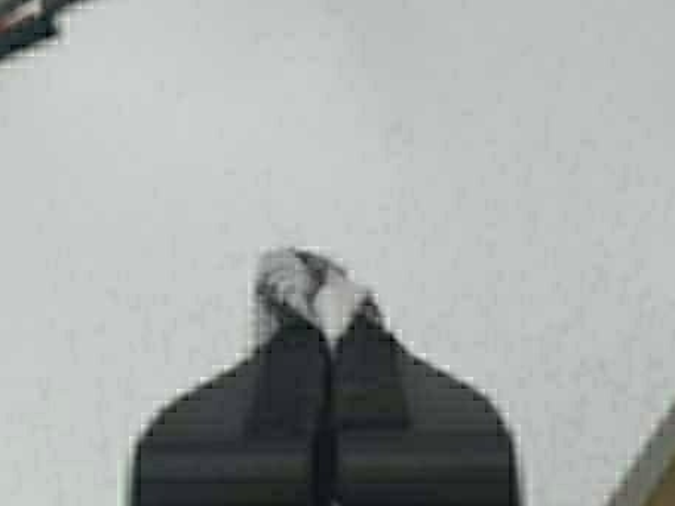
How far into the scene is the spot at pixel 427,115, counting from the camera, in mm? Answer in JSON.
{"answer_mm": 658}
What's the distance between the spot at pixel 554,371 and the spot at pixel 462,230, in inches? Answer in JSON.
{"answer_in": 5.0}
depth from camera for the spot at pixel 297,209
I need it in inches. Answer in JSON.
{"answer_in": 24.0}
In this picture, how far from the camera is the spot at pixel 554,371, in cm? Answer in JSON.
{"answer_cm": 44.3}
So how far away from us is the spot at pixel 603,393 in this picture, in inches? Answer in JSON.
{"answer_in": 16.7}
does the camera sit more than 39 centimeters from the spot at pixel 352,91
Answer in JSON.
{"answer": true}
